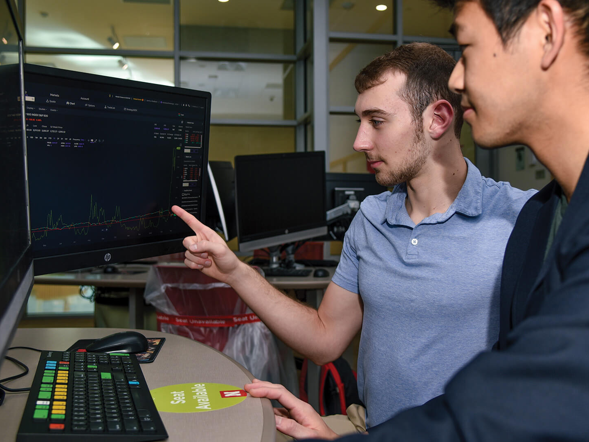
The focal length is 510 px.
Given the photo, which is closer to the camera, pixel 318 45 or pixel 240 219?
pixel 240 219

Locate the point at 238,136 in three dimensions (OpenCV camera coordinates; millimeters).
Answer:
(-538, -814, 4940)

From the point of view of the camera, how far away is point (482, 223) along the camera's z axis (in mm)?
1163

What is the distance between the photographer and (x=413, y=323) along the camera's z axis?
3.71 feet

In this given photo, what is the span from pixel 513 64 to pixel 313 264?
7.82 ft

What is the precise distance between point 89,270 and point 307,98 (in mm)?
2742

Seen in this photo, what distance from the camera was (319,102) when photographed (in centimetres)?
435

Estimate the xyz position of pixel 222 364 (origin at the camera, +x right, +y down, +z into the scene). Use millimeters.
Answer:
(-141, 281, 1006)

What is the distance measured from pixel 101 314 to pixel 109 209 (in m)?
1.98

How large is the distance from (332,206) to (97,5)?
3.28 m

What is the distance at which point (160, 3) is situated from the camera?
15.7 feet

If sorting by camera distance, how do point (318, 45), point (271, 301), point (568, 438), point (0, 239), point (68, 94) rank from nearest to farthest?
point (568, 438) < point (0, 239) < point (68, 94) < point (271, 301) < point (318, 45)

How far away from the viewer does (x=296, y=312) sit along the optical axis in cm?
127

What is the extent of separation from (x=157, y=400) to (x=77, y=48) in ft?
15.2

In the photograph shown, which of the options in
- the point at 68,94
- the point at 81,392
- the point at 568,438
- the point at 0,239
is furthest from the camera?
the point at 68,94

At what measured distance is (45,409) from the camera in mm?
700

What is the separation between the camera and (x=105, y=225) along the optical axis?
1078 millimetres

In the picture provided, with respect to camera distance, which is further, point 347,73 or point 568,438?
point 347,73

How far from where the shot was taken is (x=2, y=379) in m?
0.90

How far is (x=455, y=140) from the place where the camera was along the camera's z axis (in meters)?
1.31

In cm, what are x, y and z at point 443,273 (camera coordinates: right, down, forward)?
(33, 12, 112)

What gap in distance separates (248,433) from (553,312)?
1.40ft

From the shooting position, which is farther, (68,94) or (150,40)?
(150,40)
